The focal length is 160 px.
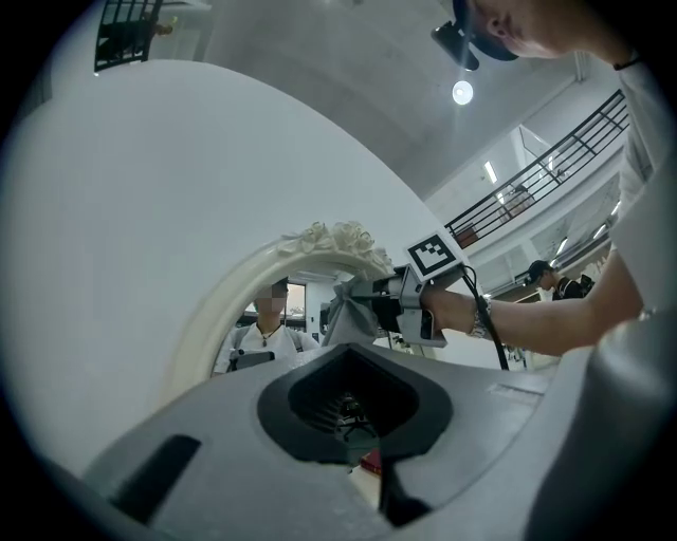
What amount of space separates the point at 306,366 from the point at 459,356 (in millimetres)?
572

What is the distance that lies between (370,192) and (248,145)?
449 mm

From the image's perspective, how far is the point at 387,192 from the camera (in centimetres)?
72.7

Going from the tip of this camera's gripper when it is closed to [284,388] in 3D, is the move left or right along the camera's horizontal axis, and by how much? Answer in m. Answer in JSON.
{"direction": "left", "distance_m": 0.033}

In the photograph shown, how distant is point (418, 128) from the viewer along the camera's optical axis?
9.087ft

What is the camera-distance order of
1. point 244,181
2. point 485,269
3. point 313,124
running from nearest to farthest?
point 244,181, point 313,124, point 485,269

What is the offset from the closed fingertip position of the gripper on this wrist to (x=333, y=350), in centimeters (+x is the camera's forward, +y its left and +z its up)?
(-1.4, 1.3, 0.1)

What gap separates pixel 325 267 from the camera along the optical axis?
324mm

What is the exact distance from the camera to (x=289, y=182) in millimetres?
341

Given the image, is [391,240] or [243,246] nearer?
[243,246]

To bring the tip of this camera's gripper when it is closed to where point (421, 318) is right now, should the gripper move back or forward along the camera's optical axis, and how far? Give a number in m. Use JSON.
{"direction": "forward", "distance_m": 0.096}

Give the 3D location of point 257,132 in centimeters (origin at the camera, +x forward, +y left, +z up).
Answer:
(37.5, 26.3, 43.0)

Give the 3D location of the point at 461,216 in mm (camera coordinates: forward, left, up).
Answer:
(3016, -2725, 1205)

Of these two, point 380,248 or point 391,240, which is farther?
point 391,240

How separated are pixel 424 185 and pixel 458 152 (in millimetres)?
1251

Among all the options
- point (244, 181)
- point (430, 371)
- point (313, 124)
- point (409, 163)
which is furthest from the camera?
point (409, 163)

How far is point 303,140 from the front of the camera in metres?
0.508

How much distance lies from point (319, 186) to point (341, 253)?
0.217 m

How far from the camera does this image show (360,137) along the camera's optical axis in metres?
3.096

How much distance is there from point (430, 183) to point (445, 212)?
93.6 cm

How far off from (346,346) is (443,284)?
211mm

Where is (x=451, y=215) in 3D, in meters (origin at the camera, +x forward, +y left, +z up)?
(3.739, -2.999, 1.483)

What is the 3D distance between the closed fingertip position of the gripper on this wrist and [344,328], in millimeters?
184

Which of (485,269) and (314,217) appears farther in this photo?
(485,269)

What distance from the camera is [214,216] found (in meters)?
0.206

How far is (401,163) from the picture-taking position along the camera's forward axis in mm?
3496

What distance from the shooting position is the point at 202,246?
17.9cm
